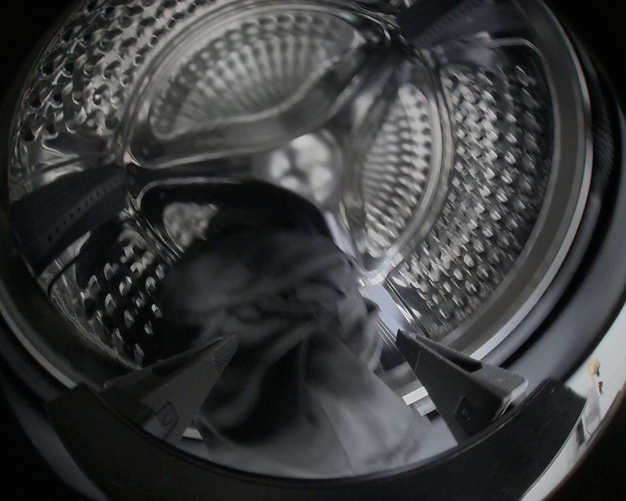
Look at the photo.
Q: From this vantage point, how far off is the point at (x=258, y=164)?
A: 0.170 m
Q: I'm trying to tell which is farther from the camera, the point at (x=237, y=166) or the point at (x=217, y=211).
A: The point at (x=217, y=211)
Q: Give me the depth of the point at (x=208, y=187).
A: 0.183 m
